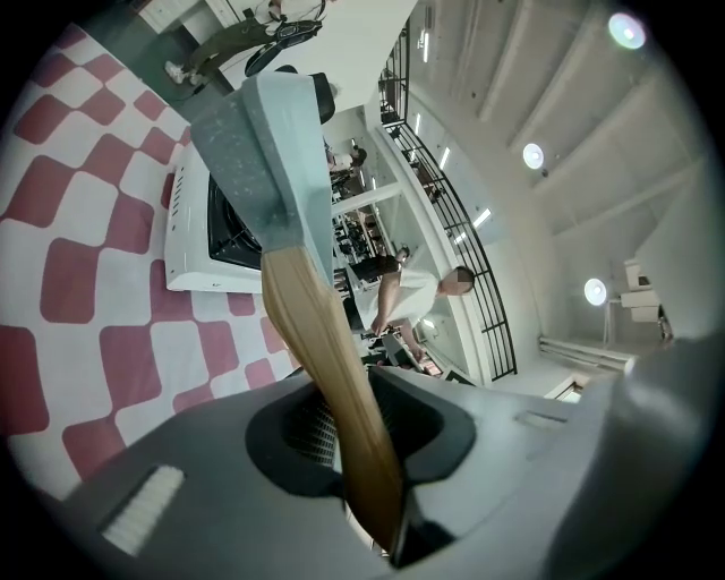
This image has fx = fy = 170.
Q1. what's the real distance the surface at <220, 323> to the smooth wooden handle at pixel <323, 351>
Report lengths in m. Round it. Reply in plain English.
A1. My estimate is 0.3 m.

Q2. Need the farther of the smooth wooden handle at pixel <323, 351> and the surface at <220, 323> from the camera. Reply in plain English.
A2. It's the surface at <220, 323>.

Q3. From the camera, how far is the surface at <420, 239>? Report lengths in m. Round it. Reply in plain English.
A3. Its depth is about 4.0 m.

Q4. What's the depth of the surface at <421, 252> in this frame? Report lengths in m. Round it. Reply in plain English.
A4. Estimated at 4.5 m.

